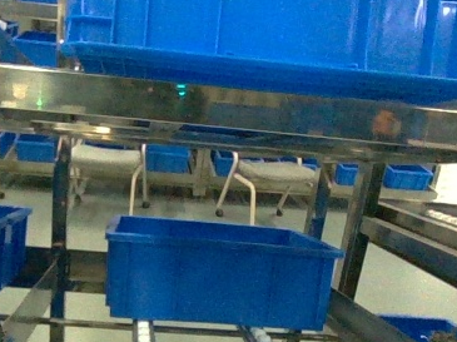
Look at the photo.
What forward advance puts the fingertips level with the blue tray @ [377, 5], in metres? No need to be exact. Approximately 0.42 m
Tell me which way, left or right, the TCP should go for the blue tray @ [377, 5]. Right
